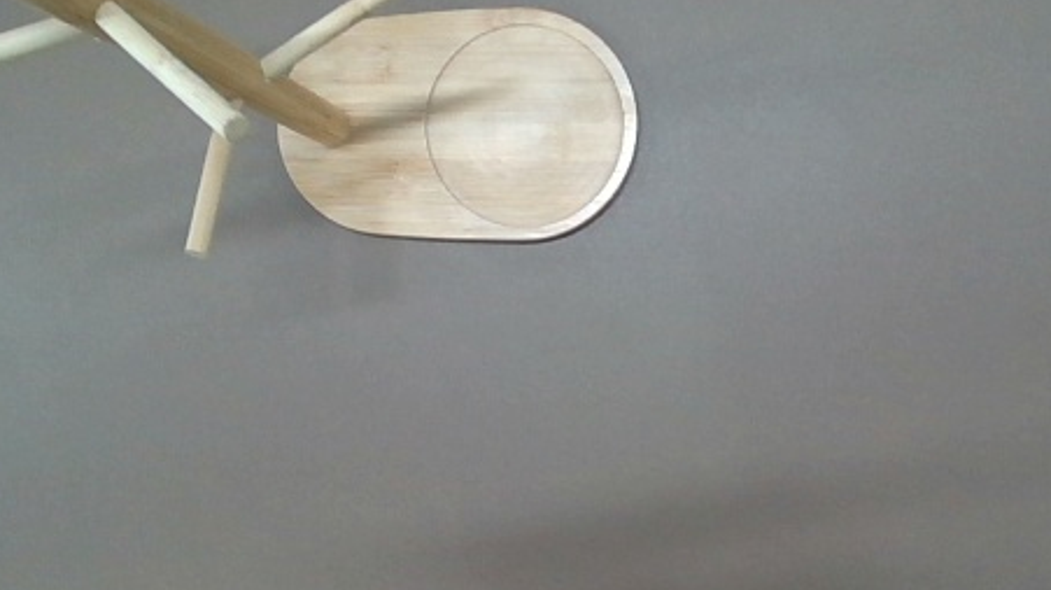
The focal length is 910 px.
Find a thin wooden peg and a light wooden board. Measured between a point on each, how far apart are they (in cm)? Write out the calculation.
Thin wooden peg: at (113, 19), depth: about 29.7 cm
Light wooden board: at (497, 120), depth: about 54.0 cm
Offset in the image plane: about 10.3 cm
Depth offset = 54.0 - 29.7 = 24.3 cm
Straight-line distance = sqrt(offset in the image plane^2 + depth offset^2) = sqrt(10.3^2 + 24.3^2) = 26.4 cm
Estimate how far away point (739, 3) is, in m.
0.533
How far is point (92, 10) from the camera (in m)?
0.299
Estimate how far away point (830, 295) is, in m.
0.549
